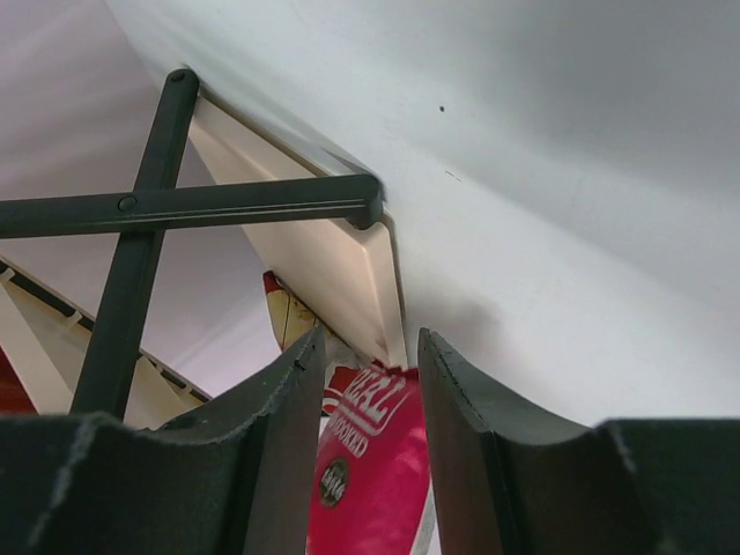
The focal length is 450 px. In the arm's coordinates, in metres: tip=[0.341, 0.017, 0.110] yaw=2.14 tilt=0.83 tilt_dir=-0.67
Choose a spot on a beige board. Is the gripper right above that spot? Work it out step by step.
Beige board: pixel (338, 266)
Where the gripper would land: (539, 170)
Offset right in the image ≈ -0.102 m
Offset up in the image ≈ -0.184 m
Image right, in the arm's axes = (cos(yaw), sin(yaw)) = (cos(2.14), sin(2.14)) = (-0.539, 0.842)
Image up, in the arm's axes = (-sin(yaw), cos(yaw)) = (-0.842, -0.539)
Move = offset right · image right + offset up · image up = -0.102 · (-0.539, 0.842) + (-0.184) · (-0.842, -0.539) = (0.210, 0.013) m
Goal = tip + move = (0.341, 0.017) + (0.210, 0.013) = (0.551, 0.030) m
Length of the move = √(0.210² + 0.013²) = 0.210 m
Lined up (within 0.02 m)? 0.210 ≥ 0.02, so no
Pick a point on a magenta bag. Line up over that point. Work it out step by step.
Magenta bag: pixel (371, 500)
Where the gripper would land: (539, 170)
Offset right in the image ≈ 0.040 m (as if seen from straight overhead; perspective puts the point's pixel left of the landing spot)
Offset up in the image ≈ -0.180 m
Image right, in the arm's axes = (cos(yaw), sin(yaw)) = (cos(2.14), sin(2.14)) = (-0.539, 0.842)
Image up, in the arm's axes = (-sin(yaw), cos(yaw)) = (-0.842, -0.539)
Move = offset right · image right + offset up · image up = 0.040 · (-0.539, 0.842) + (-0.180) · (-0.842, -0.539) = (0.130, 0.131) m
Goal = tip + move = (0.341, 0.017) + (0.130, 0.131) = (0.471, 0.148) m
Length of the move = √(0.130² + 0.131²) = 0.185 m
Already lined up (within 0.02 m)? 0.185 ≥ 0.02, so no
